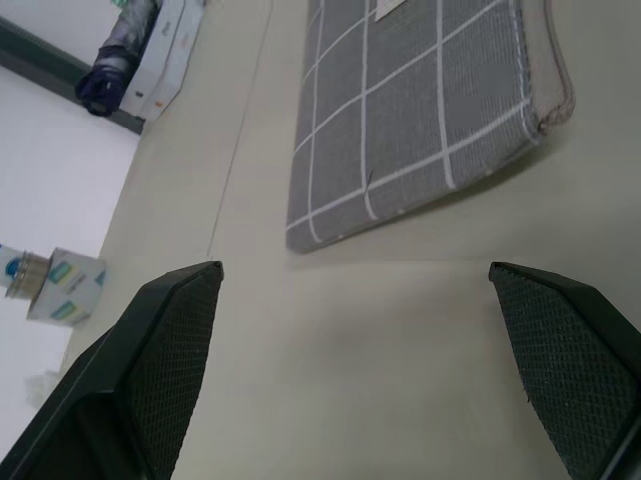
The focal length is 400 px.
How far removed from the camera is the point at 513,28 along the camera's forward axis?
114 mm

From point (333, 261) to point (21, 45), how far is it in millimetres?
924

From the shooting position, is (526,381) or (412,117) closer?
(526,381)

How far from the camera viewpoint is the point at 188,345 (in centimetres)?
7.8

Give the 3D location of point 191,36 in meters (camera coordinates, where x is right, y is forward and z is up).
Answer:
(-0.181, 0.553, 0.291)

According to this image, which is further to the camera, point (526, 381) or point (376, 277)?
point (376, 277)

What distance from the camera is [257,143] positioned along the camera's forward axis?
0.875 feet

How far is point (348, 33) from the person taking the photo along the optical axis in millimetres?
203

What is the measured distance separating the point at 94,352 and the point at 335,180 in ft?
0.410

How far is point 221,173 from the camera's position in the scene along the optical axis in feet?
0.991

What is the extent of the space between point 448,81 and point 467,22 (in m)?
0.021

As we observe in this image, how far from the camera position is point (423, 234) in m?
0.137

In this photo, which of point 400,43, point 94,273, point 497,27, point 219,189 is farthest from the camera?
point 94,273

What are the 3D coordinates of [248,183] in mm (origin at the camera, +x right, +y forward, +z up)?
(-46, 256, 38)

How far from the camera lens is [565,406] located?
0.072 m

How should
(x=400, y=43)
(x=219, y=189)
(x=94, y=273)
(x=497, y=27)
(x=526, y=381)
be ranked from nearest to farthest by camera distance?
(x=526, y=381)
(x=497, y=27)
(x=400, y=43)
(x=219, y=189)
(x=94, y=273)

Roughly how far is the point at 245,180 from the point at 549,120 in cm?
19.6

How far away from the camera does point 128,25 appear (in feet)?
1.765

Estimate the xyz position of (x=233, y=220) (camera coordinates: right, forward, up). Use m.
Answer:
(-0.055, 0.255, 0.014)

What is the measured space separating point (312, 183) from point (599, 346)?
0.138 m

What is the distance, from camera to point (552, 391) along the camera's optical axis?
0.076 meters

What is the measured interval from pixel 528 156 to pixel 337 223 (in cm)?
7.5
